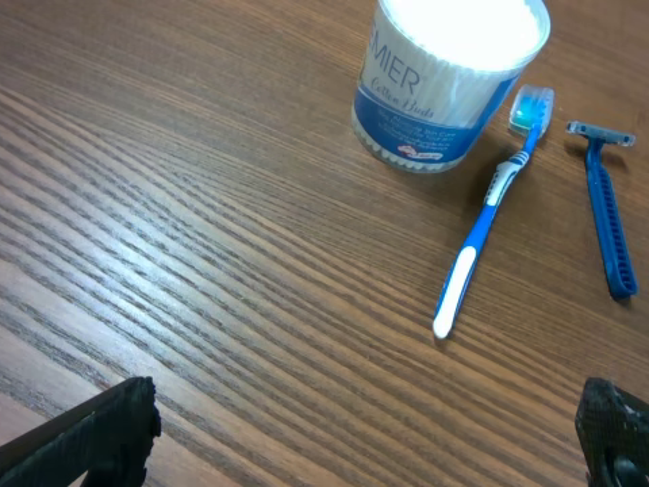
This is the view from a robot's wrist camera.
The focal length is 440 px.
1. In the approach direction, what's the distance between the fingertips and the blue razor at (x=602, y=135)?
8.0in
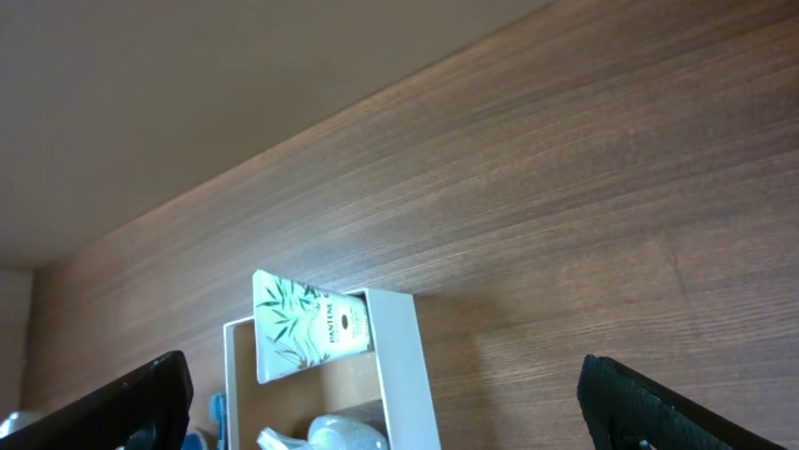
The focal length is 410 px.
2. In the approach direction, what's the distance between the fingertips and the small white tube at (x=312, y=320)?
7.1in
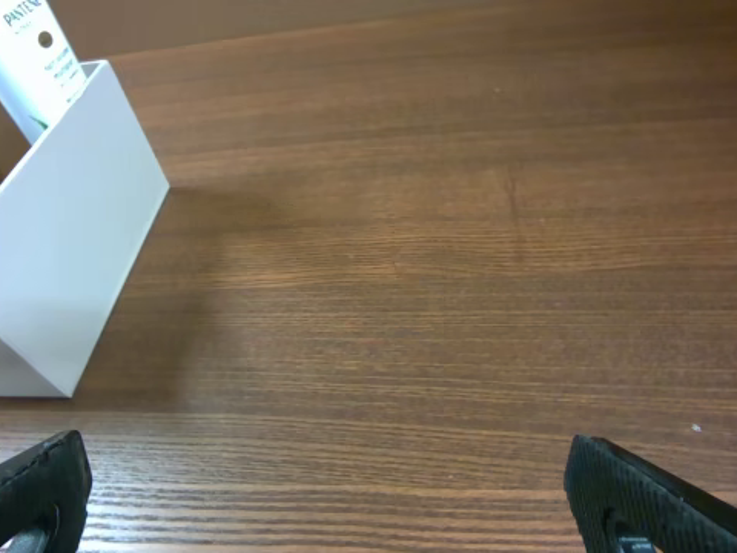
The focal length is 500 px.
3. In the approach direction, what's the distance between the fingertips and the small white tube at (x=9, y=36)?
8.3in
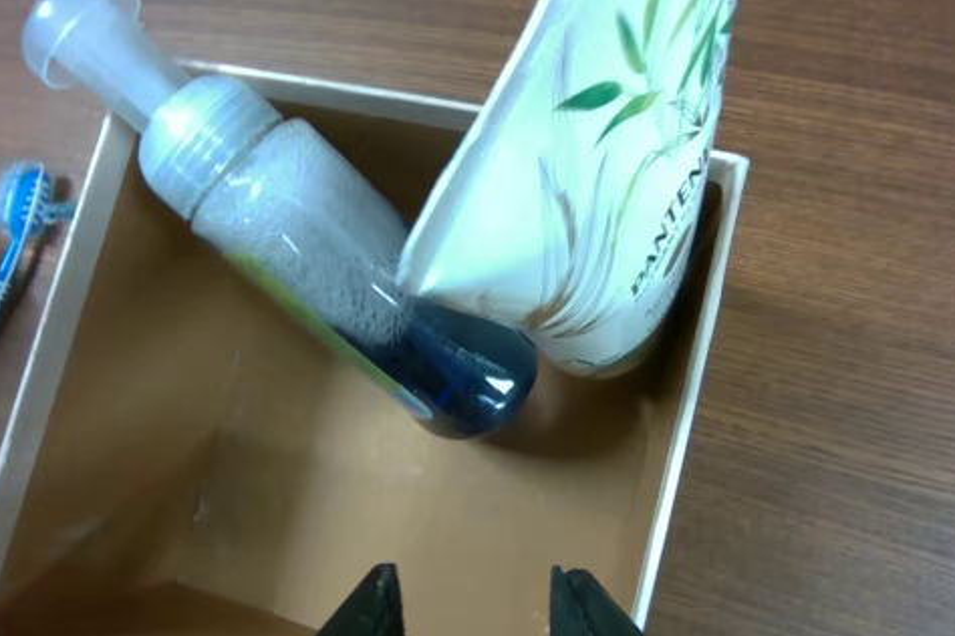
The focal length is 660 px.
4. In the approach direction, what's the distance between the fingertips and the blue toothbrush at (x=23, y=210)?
9.2in
